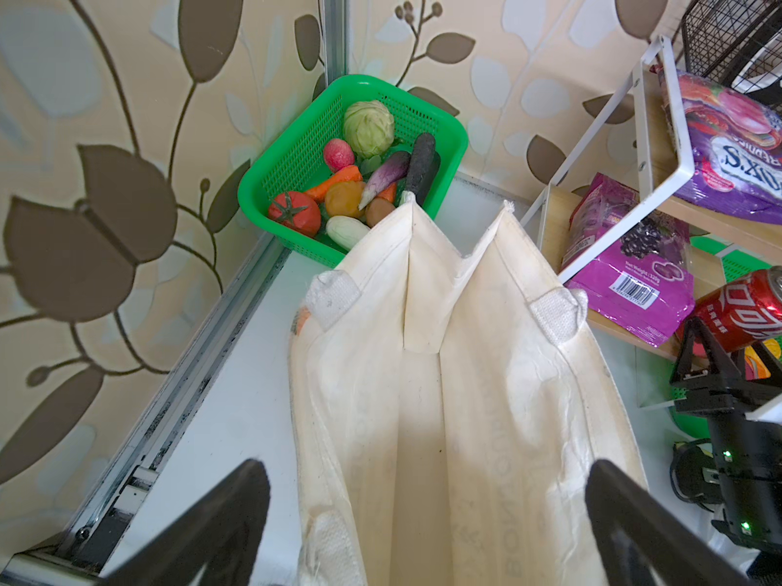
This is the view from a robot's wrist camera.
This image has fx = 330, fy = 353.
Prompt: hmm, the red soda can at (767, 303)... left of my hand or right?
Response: right

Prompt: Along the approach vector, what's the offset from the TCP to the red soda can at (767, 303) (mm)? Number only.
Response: 226

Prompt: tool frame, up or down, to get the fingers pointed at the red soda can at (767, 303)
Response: down

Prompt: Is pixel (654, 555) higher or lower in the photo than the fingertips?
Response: lower

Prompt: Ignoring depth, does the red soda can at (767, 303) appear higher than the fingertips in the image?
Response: yes

